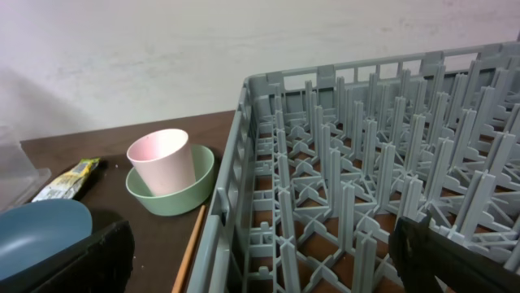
From which side should air be blown at the pink cup to move it toward the photo's middle, left or right? left
If one sentence says the pink cup is not left of centre and another says the pink cup is not right of centre, which sentence is wrong, the first or the second? the first
